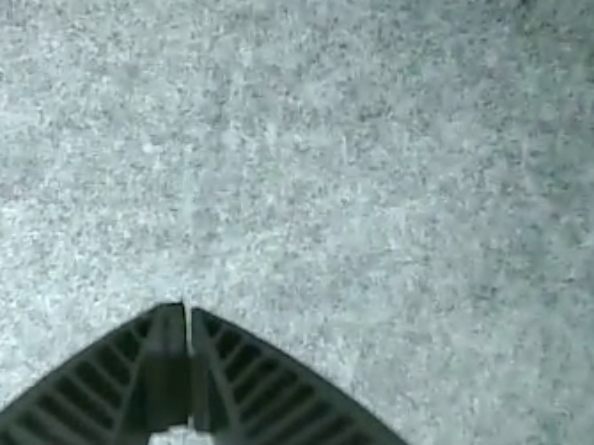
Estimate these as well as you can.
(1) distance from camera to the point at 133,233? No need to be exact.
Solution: 24 centimeters
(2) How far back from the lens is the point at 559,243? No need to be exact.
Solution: 25 centimeters
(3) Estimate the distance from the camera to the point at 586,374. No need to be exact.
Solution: 26 centimeters
